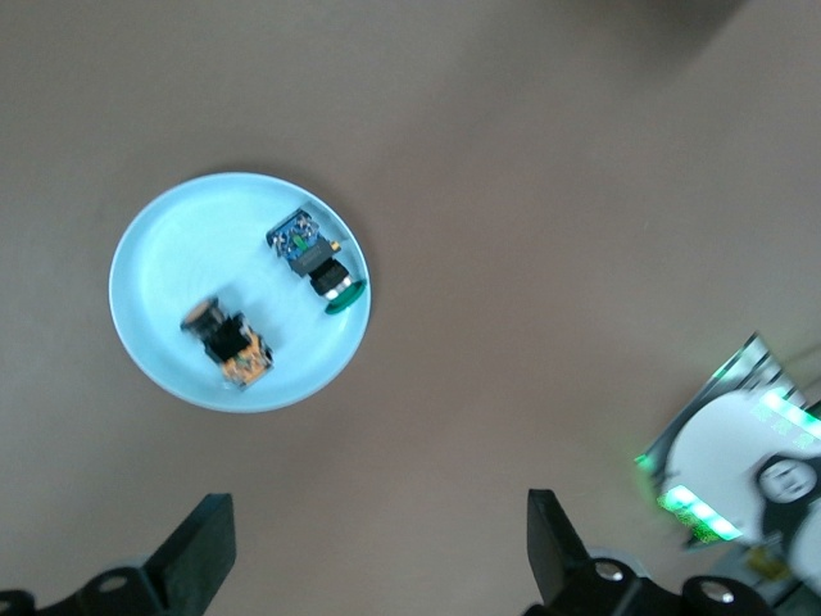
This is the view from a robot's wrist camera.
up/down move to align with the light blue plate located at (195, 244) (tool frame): up by 10 centimetres
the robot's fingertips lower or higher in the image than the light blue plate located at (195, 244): lower
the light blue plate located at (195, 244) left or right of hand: left
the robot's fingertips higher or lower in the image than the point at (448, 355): lower
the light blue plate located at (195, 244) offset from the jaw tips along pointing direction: 21 centimetres
